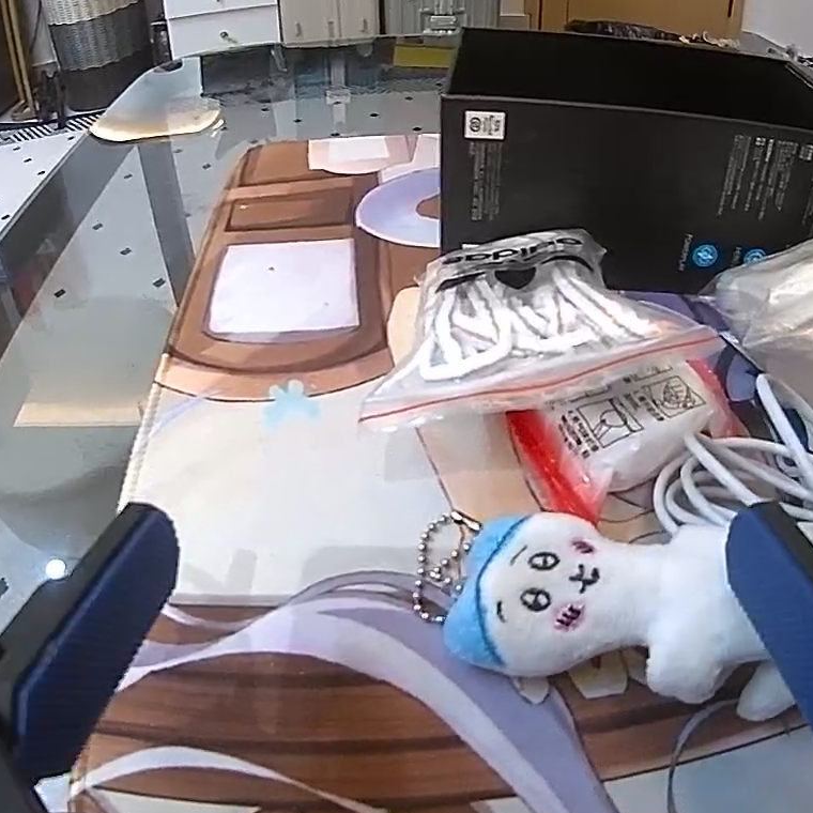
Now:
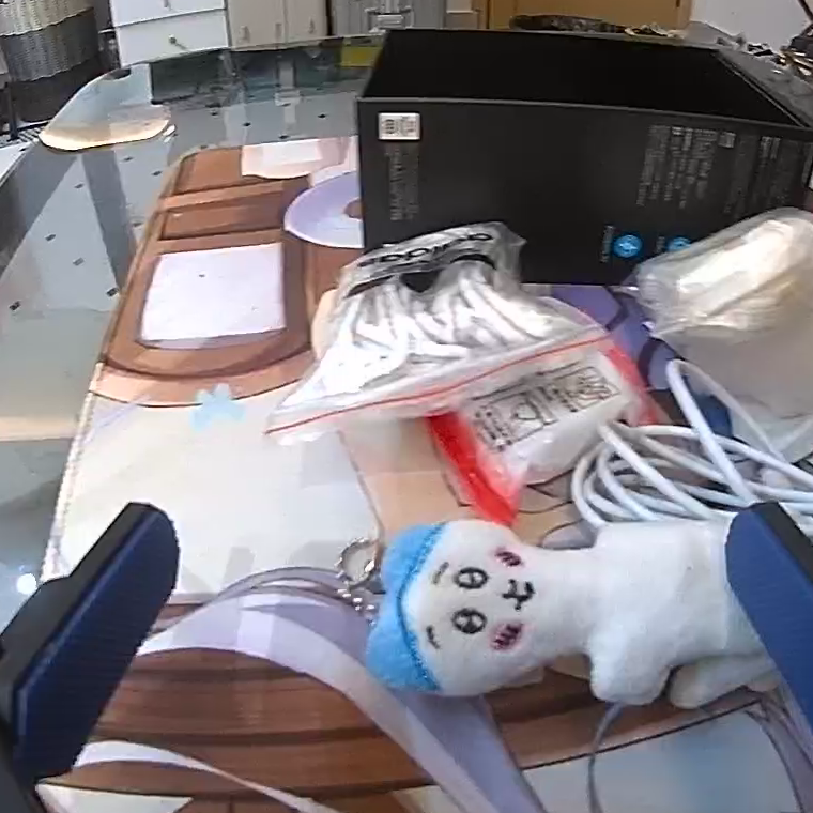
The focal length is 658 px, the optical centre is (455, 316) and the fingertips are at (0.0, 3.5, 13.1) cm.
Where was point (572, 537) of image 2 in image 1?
[650, 542]
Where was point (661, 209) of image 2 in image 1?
[740, 219]
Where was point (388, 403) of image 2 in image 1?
[493, 394]
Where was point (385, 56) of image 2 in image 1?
[463, 54]
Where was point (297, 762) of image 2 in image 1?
[374, 771]
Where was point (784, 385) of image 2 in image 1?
out of view
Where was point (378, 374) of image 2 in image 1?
[479, 366]
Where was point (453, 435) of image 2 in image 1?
[536, 439]
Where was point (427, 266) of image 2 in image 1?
[518, 265]
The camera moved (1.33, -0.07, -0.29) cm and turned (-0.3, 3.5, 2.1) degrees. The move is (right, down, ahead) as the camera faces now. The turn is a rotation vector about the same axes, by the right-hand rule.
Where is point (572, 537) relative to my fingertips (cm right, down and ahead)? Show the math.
In image 1: (650, 542)
Lens distortion: too large to triangulate
Estimated depth ≈ 16.5 cm
Right of the camera ≈ 3.1 cm
Down from the camera ≈ 5.8 cm
From the fingertips = (right, down, depth) − fingertips = (3.1, 5.8, 16.5) − (0.0, 3.5, 13.1) = (3.1, 2.3, 3.4) cm
Between the fingers? no
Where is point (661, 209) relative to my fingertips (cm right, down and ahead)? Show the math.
In image 1: (740, 219)
Lens distortion: too large to triangulate
Estimated depth ≈ 23.1 cm
Right of the camera ≈ 7.6 cm
Down from the camera ≈ -4.0 cm
From the fingertips = (right, down, depth) − fingertips = (7.6, -4.0, 23.1) − (0.0, 3.5, 13.1) = (7.6, -7.5, 10.0) cm
Between the fingers? no
